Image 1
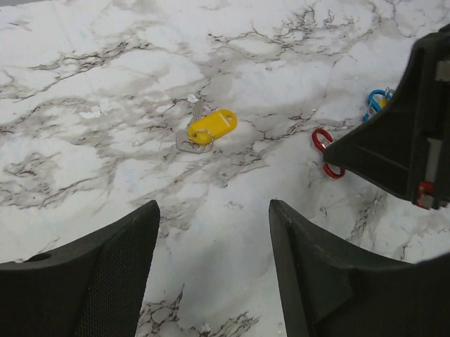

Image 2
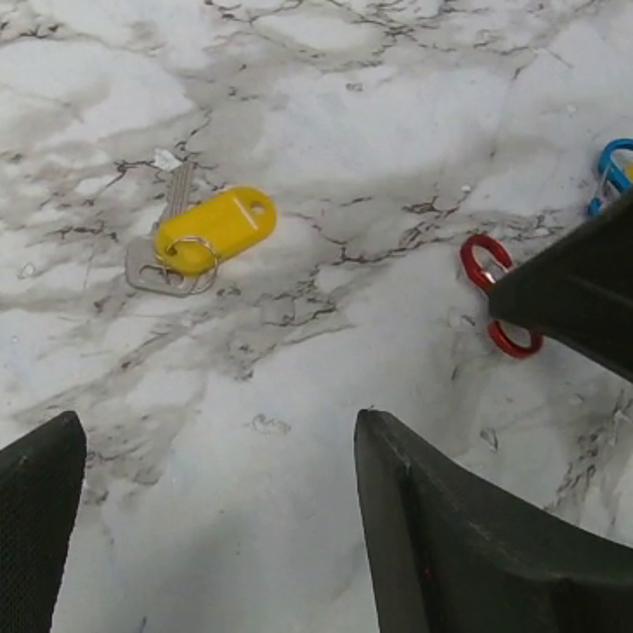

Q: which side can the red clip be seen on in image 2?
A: right
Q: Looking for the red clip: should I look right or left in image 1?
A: right
